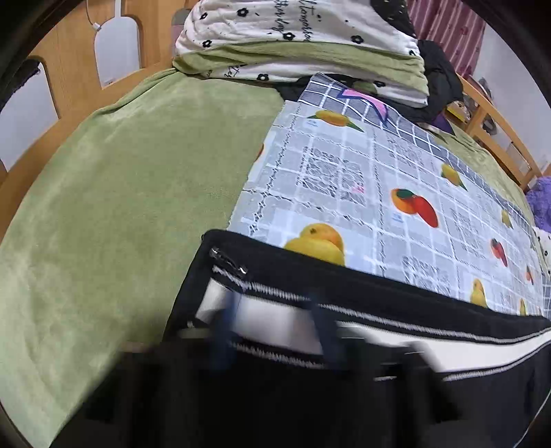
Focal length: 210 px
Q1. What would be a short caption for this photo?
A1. Fabrics laid out on a wooden-framed bed

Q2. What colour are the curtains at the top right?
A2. Pinkish purple

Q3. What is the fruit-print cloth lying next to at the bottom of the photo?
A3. A dark fabric item with a pale stripe

Q4. Need to know if the green blanket @ (121, 207) is further from the camera than the fruit-print cloth @ (379, 179). Yes or no?
A4. no

Q5. Kindly provide the distance between the fruit-print cloth @ (379, 179) and the green blanket @ (121, 207). I need it in cm. Roughly is fine.
A5. approx. 29 centimetres

